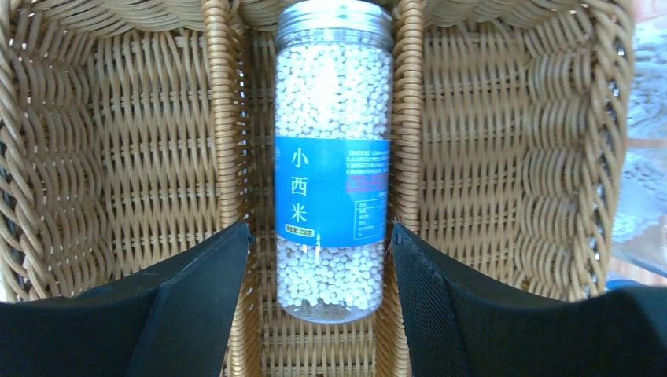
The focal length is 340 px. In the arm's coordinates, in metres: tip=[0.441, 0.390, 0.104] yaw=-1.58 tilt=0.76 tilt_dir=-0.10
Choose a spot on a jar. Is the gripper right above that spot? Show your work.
Jar: pixel (334, 60)
Spot straight below the gripper: (316, 227)
Gap right in the image ≈ 0.008 m
Gap up in the image ≈ 0.075 m
Image right, in the arm's axes = (cos(yaw), sin(yaw)) = (cos(-1.58), sin(-1.58)) = (-0.009, -1.000)
Image up, in the arm's axes = (-sin(yaw), cos(yaw)) = (1.000, -0.009)
Move = gap right × image right + gap up × image up = 0.008 × (-0.009, -1.000) + 0.075 × (1.000, -0.009) = (0.075, -0.009) m
Target = tip + move = (0.441, 0.390) + (0.075, -0.009) = (0.516, 0.381) m
Length of the move = √(0.075² + (-0.009)²) = 0.076 m
Lined up (within 0.02 m)? 0.076 ≥ 0.02, so no
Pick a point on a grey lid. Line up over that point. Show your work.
Grey lid: pixel (355, 15)
Spot straight below the gripper: (316, 227)
Gap right in the image ≈ 0.017 m
Gap up in the image ≈ 0.094 m
Image right, in the arm's axes = (cos(yaw), sin(yaw)) = (cos(-1.58), sin(-1.58)) = (-0.009, -1.000)
Image up, in the arm's axes = (-sin(yaw), cos(yaw)) = (1.000, -0.009)
Move = gap right × image right + gap up × image up = 0.017 × (-0.009, -1.000) + 0.094 × (1.000, -0.009) = (0.094, -0.018) m
Target = tip + move = (0.441, 0.390) + (0.094, -0.018) = (0.535, 0.372) m
Length of the move = √(0.094² + (-0.018)²) = 0.096 m
Already lined up (within 0.02 m)? 0.096 ≥ 0.02, so no
